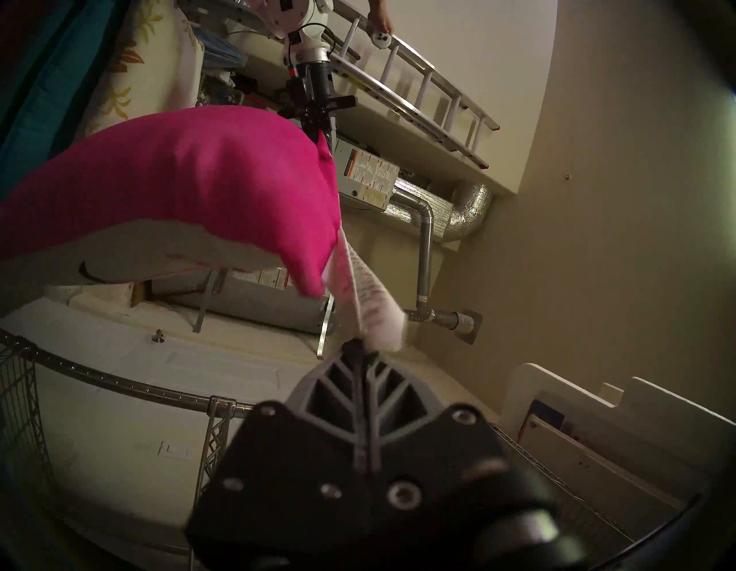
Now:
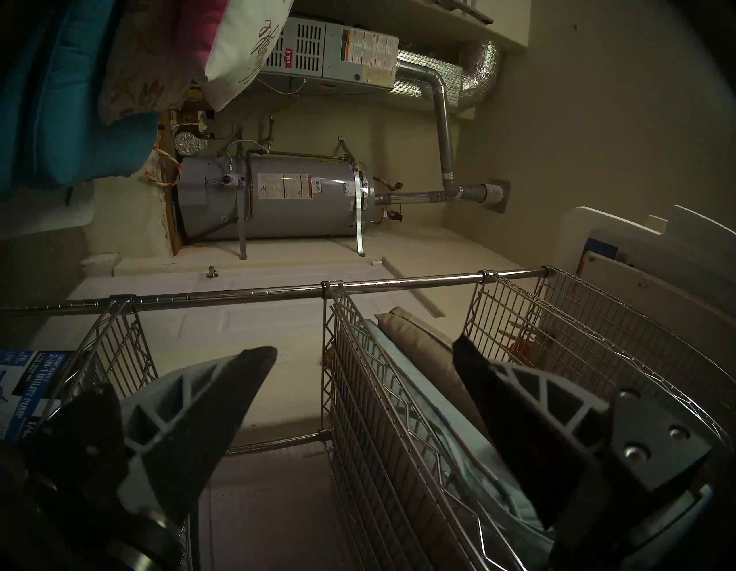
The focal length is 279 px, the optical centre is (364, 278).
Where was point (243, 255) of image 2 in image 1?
[197, 328]
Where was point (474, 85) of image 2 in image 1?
[461, 222]
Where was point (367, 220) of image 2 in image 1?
[335, 322]
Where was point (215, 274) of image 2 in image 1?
[161, 339]
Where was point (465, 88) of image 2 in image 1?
[452, 222]
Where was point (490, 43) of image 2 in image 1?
[483, 186]
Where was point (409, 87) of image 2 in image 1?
[401, 212]
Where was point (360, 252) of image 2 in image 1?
[319, 355]
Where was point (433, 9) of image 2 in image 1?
[436, 148]
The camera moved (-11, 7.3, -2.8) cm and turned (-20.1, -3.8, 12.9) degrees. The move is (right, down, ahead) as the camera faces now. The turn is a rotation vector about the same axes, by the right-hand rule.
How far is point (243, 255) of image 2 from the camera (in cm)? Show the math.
Match in image 1: (197, 328)
Lens distortion: too large to triangulate
Depth ~ 184.3 cm
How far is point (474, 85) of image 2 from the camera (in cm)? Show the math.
Match in image 1: (461, 222)
Lens distortion: too large to triangulate
Depth ~ 211.7 cm
